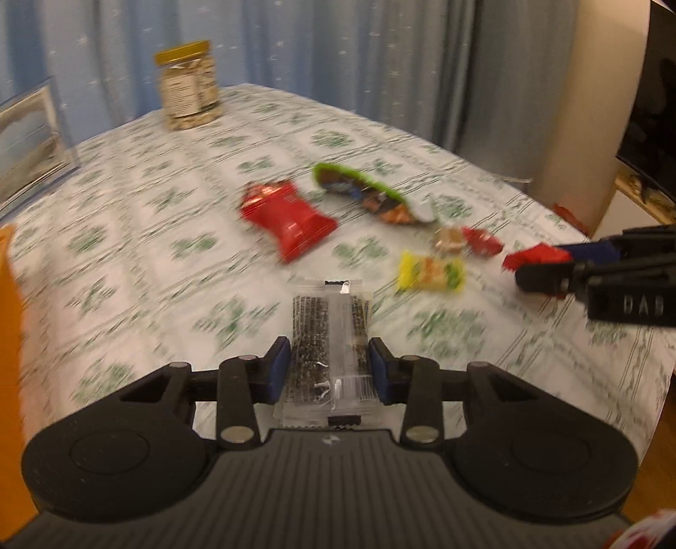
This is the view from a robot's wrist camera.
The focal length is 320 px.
| range delta point [413, 51] minus point [142, 32] | 48.8 cm |
| point [574, 393] to point [447, 308] dist | 10.6 cm |
| point [129, 344] depth estimate | 16.9 cm |
